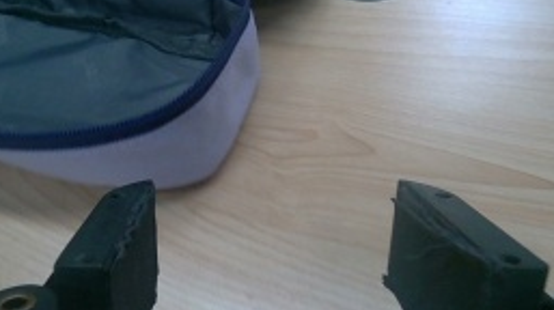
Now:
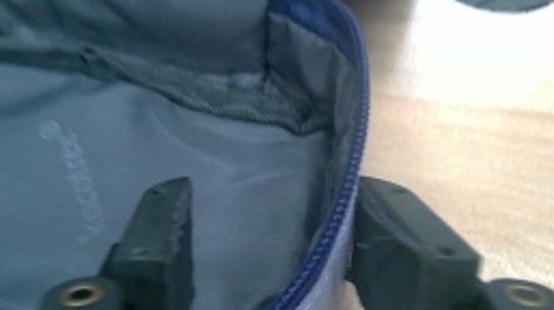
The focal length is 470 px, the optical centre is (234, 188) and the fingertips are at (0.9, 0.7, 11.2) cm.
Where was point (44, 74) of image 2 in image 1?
[78, 33]
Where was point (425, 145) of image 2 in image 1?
[306, 67]
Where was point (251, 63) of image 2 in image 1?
[205, 27]
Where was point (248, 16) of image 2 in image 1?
out of view
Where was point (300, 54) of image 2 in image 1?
[228, 18]
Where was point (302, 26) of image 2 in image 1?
[229, 0]
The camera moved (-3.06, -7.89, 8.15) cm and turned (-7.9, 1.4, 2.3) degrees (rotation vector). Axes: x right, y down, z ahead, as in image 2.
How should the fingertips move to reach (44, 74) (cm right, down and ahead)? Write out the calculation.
Match in image 1: (78, 33)
Lens distortion: small
Corrected for the turn = (78, 33) rotated by (7.9, -1.4, -2.3) degrees = (48, -37)
Disparity in y = -37 - 74 = -111 px
Pixels from centre = -37 - 188 = -225 px
Depth = (focal length * move down - pixels from centre * move ahead) / disparity = (470 * (-7.89) - (-225) * 8.15) / (-111) = (-3708.3 - (-1833.75)) / (-111) = -1874.55 / (-111) = 16.9 cm
Right of the camera = (x - centre x) * depth / focal length = (44 - 234) * 16.9 / 470 = -6.8 cm
Down from the camera = (y - centre y) * depth / focal length = (74 - 188) * 16.9 / 470 = -4.1 cm
From the fingertips = (right, down, depth) - fingertips = (-6.8, -4.1, 16.9) - (0.9, 0.7, 11.2) = (-7.7, -4.8, 5.7) cm
Between the fingers? no
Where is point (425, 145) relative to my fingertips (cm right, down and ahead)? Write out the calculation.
Match in image 1: (306, 67)
Lens distortion: small
Corrected for the turn = (306, 67) rotated by (7.9, -1.4, -2.3) degrees = (291, -7)
Disparity in y = -7 - 145 = -152 px
Pixels from centre = -7 - 188 = -195 px
Depth = (focal length * move down - pixels from centre * move ahead) / disparity = (470 * (-7.89) - (-195) * 8.15) / (-152) = (-3708.3 - (-1589.25)) / (-152) = -2119.05 / (-152) = 13.9 cm
Right of the camera = (x - centre x) * depth / focal length = (425 - 234) * 13.9 / 470 = 5.6 cm
Down from the camera = (y - centre y) * depth / focal length = (145 - 188) * 13.9 / 470 = -1.3 cm
From the fingertips = (right, down, depth) - fingertips = (5.6, -1.3, 13.9) - (0.9, 0.7, 11.2) = (4.7, -2.0, 2.7) cm
Between the fingers? no
